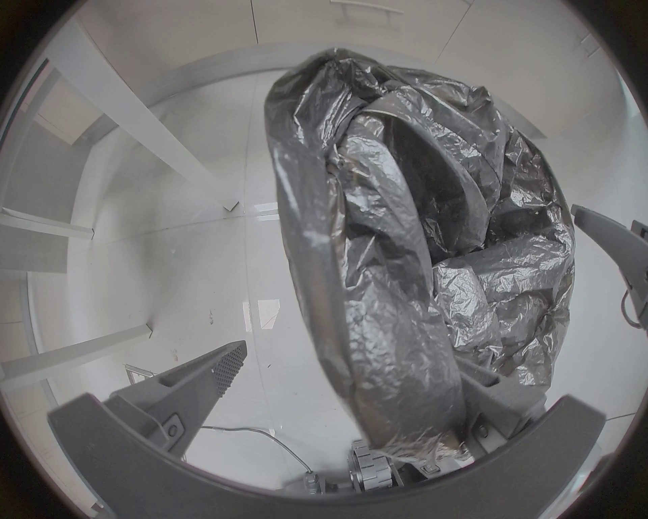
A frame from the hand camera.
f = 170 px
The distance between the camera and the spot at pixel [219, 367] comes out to 6.7cm.
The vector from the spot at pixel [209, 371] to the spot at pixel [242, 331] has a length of 25.2cm.
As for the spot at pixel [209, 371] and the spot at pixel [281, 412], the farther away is the spot at pixel [281, 412].
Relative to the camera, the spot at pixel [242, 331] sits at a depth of 27.9cm.
